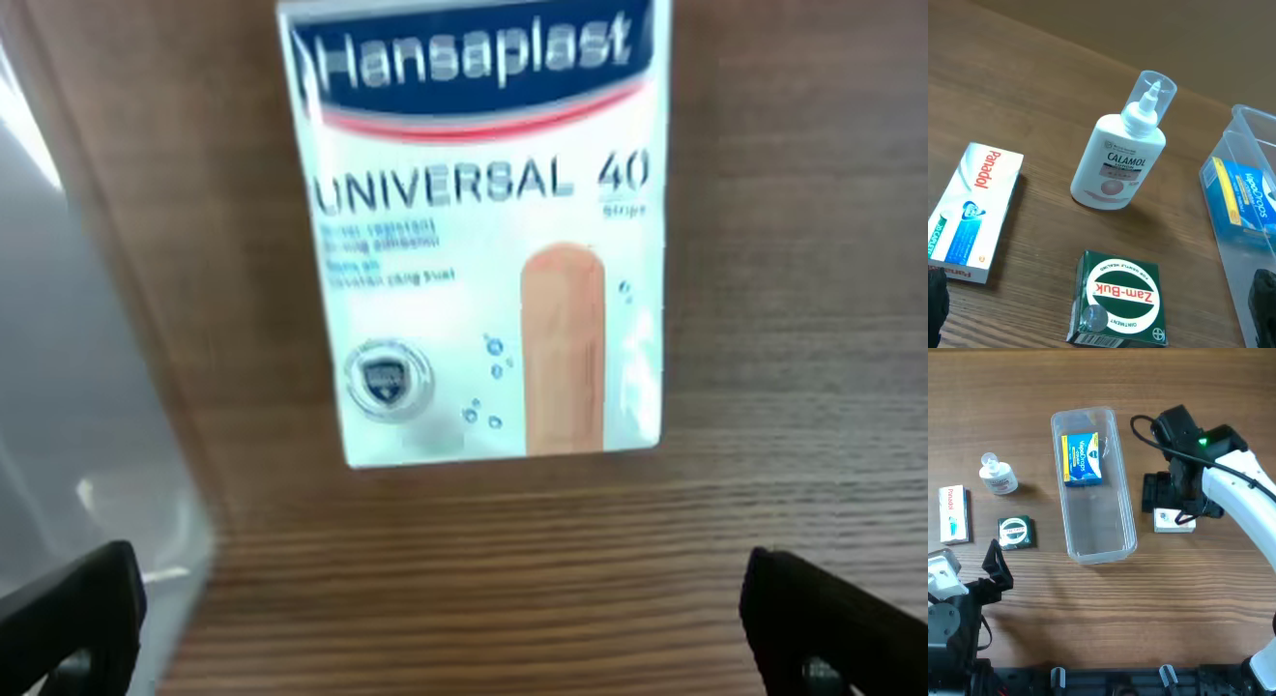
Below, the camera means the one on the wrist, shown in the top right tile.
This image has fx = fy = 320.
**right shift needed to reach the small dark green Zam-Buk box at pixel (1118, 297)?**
yep

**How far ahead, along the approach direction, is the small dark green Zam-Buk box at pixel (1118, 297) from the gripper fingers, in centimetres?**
9.2 cm

